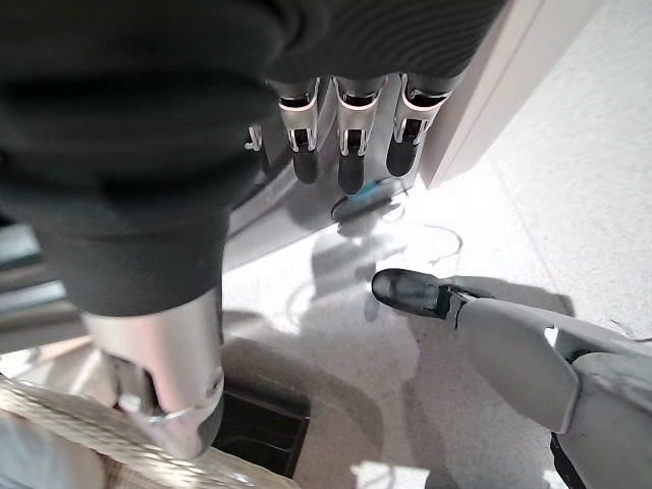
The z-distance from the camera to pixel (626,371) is 195 millimeters.
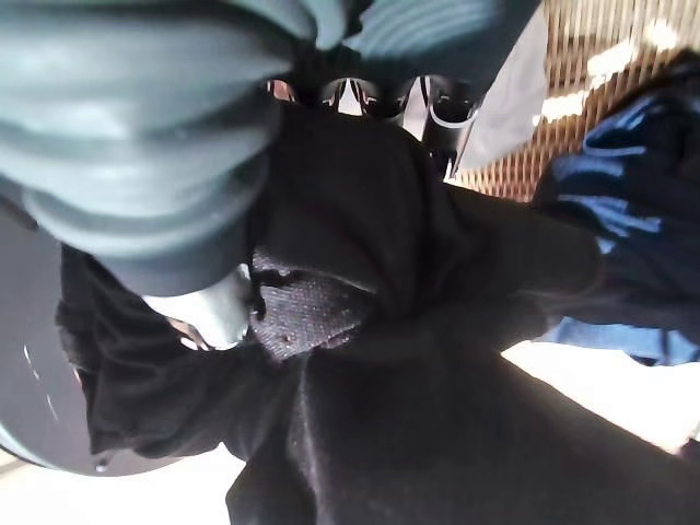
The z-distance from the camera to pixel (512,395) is 66 millimeters.
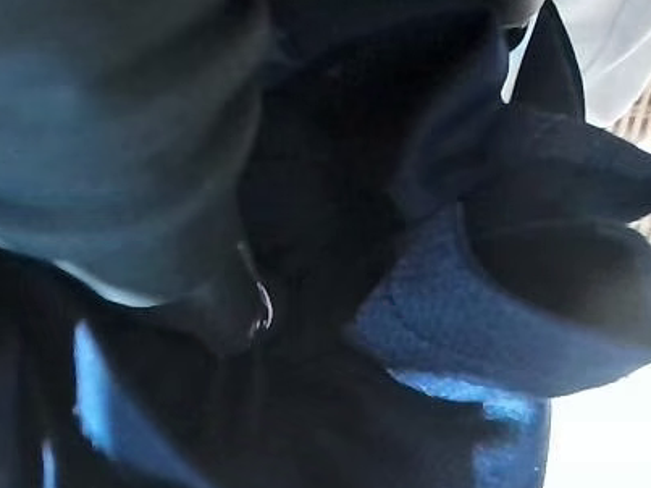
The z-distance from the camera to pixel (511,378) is 86 millimeters.
